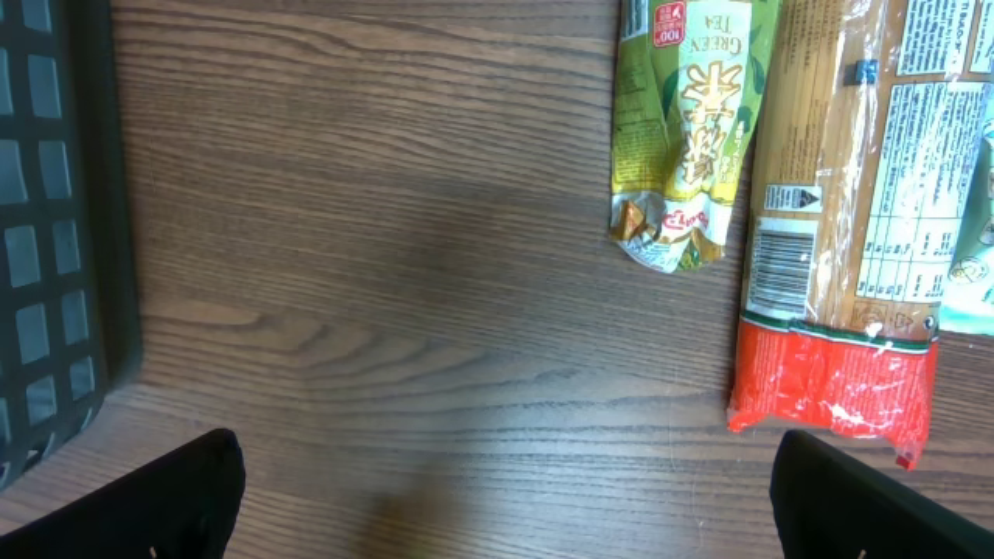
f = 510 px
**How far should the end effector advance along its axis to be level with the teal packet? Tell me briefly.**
Approx. 11.7 centimeters.

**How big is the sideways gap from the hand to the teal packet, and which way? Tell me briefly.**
Roughly 20.1 centimeters right for the teal packet.

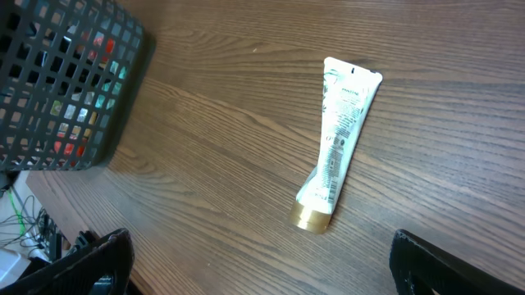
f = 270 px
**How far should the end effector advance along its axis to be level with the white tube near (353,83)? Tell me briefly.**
Approx. 24.7 centimeters.

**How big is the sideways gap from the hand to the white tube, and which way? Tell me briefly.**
Roughly 10.9 centimeters right for the white tube.

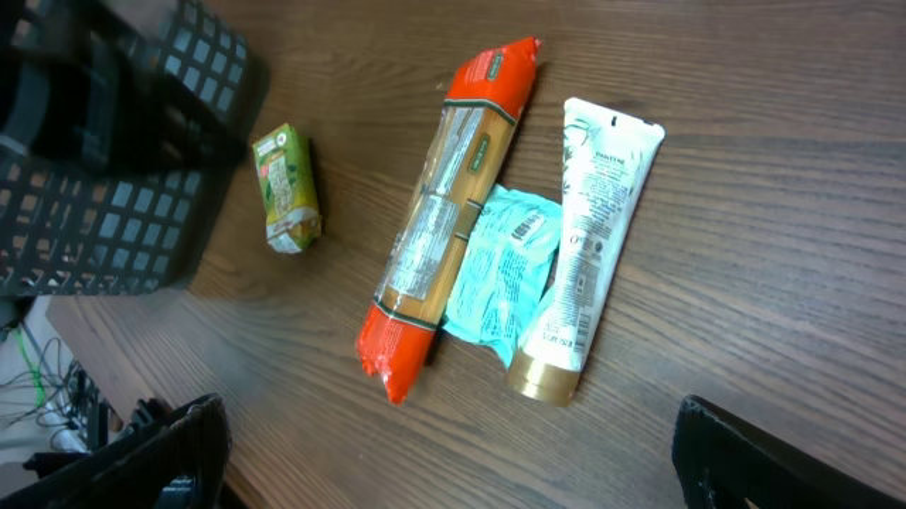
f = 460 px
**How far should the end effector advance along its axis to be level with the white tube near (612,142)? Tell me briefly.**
Approx. 24.8 centimeters.

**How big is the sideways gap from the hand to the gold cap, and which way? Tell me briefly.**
Roughly 6.1 centimeters right for the gold cap.

